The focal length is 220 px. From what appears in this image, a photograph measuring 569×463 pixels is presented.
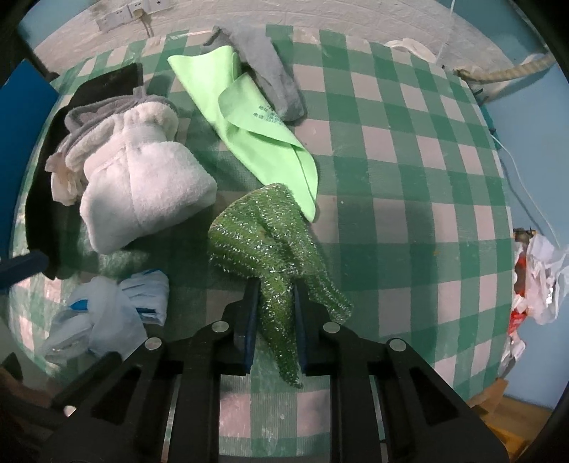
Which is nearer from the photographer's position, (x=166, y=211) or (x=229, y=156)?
(x=166, y=211)

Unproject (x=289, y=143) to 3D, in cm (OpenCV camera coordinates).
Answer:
(1.0, -6.3, 15.0)

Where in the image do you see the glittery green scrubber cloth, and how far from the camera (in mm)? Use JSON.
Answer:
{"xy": [263, 235], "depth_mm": 125}

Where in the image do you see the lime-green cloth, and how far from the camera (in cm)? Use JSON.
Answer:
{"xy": [249, 142], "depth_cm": 15.4}

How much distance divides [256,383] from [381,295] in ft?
0.349

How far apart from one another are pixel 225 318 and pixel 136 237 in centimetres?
6.6

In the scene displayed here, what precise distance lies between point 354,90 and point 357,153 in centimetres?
7.4

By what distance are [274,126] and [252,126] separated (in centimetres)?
1.7

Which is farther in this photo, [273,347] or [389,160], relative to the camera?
[389,160]

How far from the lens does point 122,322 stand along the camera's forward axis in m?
0.094

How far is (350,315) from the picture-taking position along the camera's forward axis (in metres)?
0.139

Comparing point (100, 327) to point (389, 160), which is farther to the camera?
point (389, 160)

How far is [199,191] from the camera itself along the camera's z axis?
11.1 cm

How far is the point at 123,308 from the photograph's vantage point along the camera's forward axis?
9.9 cm

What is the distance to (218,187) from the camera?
0.507 ft

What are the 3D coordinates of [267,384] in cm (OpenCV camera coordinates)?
(-0.5, 9.9, 11.7)

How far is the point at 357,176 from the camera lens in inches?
6.31

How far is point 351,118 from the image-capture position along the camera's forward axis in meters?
0.169

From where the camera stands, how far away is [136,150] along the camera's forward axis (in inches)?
3.94
